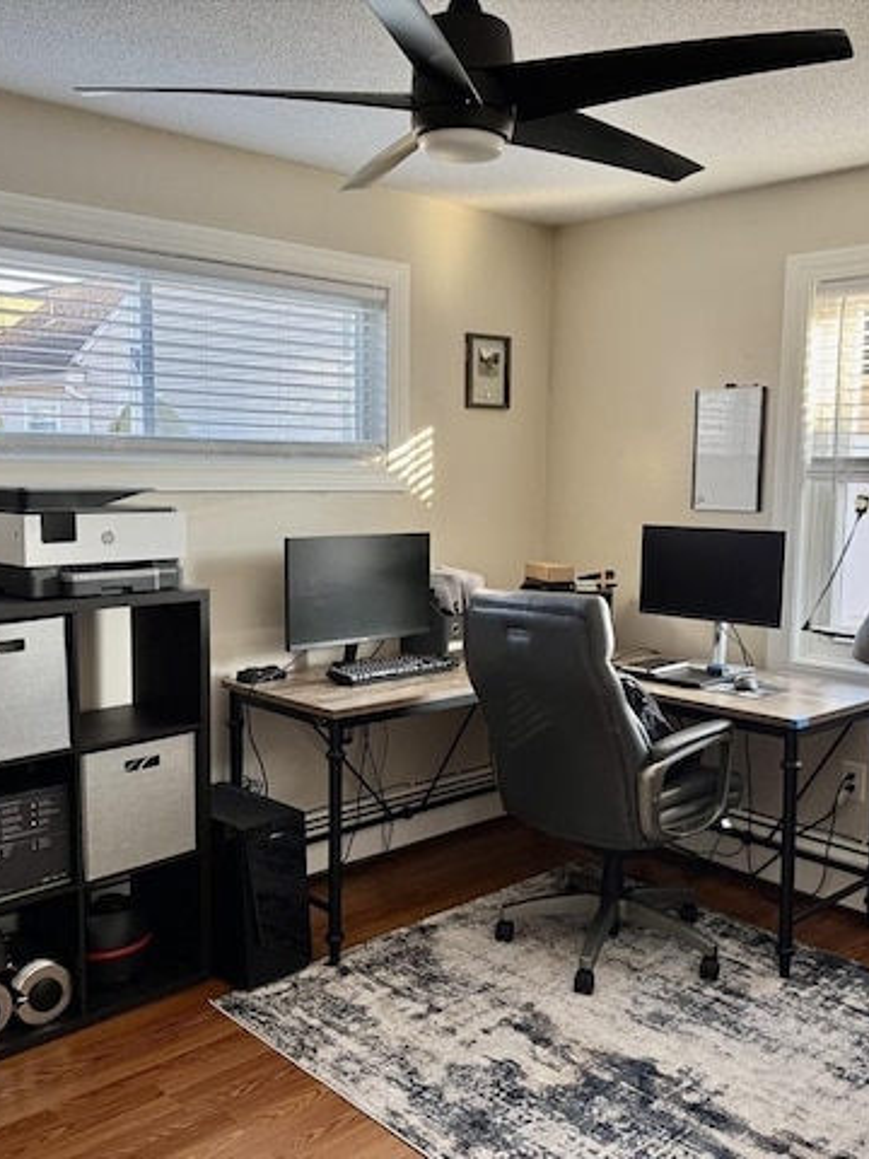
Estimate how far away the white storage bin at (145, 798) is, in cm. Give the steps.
Edge pixels: (193, 733), (86, 880)
Actual size ≈ 46.9 cm
Size in pixels = √((193 - 86)² + (880 - 733)²) = 182 px
Focal length ≈ 1080 px
Depth = focal length · actual size / size in pixels = 1080 · 46.9 / 182 = 278.3 cm
